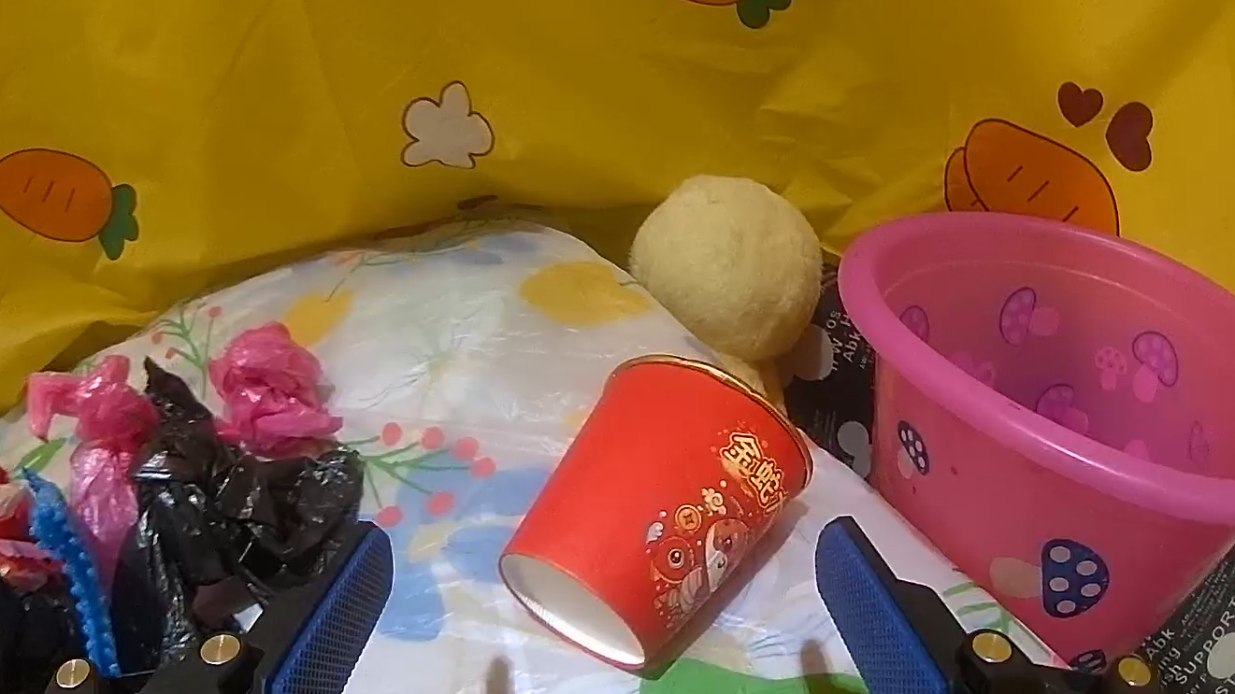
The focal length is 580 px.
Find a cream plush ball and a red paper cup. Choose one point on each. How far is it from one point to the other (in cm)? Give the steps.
Cream plush ball: pixel (726, 254), depth: about 36.4 cm
Red paper cup: pixel (680, 469), depth: about 15.9 cm
Difference across the image: about 12.2 cm
Depth difference = 36.4 - 15.9 = 20.5 cm
Total distance = sqrt(difference across the image^2 + depth difference^2) = sqrt(12.2^2 + 20.5^2) = 23.9 cm
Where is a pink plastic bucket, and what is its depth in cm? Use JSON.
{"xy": [1084, 414], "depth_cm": 26.2}
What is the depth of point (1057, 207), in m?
0.332
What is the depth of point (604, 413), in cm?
18.5
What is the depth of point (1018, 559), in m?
0.146
